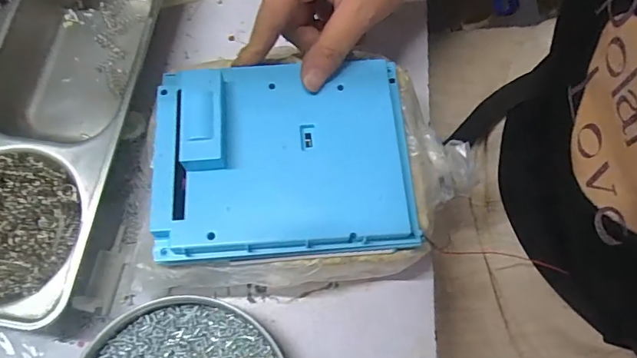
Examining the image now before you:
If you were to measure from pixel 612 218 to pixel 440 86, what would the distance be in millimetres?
232

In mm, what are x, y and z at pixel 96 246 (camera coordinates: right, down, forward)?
(-153, 46, 310)

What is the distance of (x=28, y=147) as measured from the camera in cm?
30.0

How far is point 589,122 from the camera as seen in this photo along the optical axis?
236mm

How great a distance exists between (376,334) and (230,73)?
0.653 feet

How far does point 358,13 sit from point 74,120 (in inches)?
8.92

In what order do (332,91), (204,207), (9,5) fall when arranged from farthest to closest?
(9,5) > (332,91) > (204,207)

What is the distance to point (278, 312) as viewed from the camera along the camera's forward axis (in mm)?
306

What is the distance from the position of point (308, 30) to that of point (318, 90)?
43 mm

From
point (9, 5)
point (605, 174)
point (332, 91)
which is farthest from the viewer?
point (9, 5)

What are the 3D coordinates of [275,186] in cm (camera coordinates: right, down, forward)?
(-2.6, 0.4, 27.0)

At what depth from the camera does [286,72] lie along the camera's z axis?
296mm

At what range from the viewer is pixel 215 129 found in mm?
262

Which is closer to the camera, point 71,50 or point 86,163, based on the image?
point 86,163

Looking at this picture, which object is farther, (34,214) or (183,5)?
(183,5)

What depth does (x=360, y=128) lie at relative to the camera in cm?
29.1

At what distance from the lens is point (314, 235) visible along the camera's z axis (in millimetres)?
260

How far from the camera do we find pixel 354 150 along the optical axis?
0.286 metres

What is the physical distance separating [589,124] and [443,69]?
213mm

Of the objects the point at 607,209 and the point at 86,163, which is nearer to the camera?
the point at 607,209

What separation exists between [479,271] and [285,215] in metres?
0.211

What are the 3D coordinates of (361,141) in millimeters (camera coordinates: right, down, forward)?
(28, -24, 289)

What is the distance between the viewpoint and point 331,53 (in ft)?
0.905
